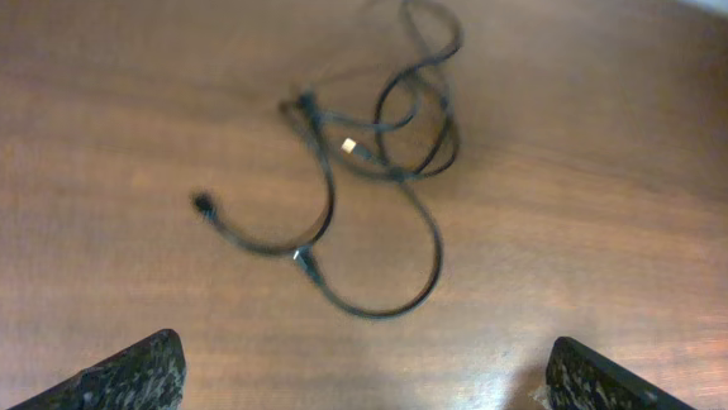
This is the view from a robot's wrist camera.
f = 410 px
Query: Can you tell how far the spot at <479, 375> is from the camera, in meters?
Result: approx. 0.446 m
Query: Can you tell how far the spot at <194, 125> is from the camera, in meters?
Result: approx. 0.415 m
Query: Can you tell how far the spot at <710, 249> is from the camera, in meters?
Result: approx. 0.627 m
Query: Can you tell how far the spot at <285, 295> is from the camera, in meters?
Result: approx. 0.402 m
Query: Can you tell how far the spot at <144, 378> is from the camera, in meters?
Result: approx. 0.078 m
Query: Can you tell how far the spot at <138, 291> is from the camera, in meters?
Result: approx. 0.362 m
